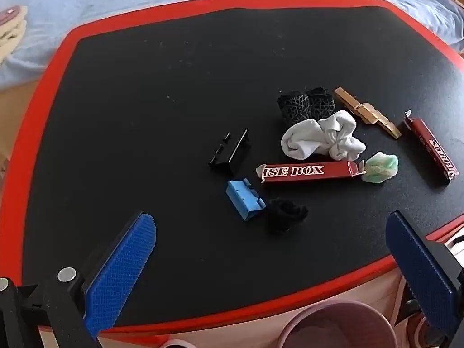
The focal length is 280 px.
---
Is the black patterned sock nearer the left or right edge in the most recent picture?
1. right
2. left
1
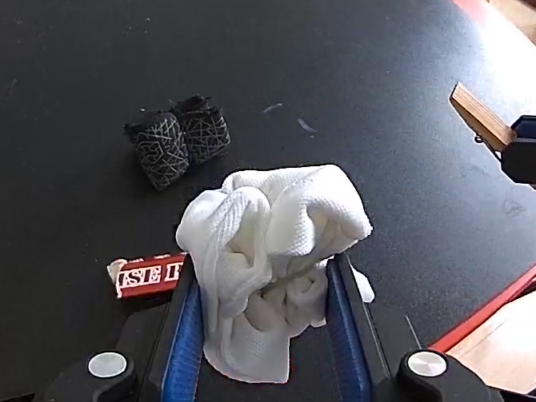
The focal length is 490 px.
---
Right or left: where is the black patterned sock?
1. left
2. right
1
